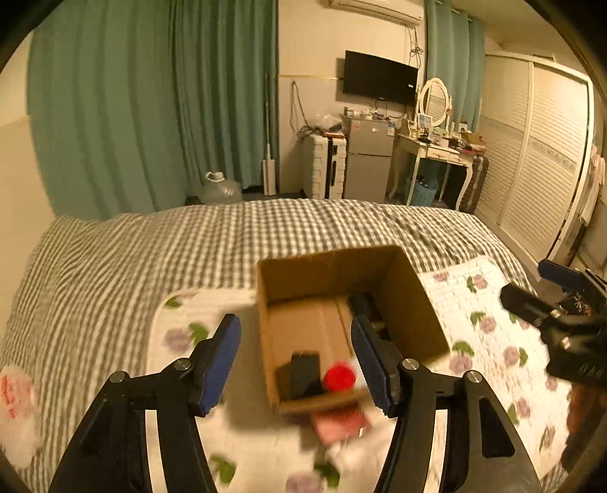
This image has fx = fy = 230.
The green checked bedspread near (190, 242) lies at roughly 45.8 cm from the camera.
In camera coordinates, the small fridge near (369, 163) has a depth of 177.4 cm.
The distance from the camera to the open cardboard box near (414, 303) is 30.2 cm.
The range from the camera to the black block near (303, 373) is 27.4 cm.
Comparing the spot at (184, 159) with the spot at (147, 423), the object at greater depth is the spot at (184, 159).
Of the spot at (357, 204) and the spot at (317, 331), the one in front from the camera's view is the spot at (317, 331).
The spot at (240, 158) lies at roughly 204.0 cm from the camera.
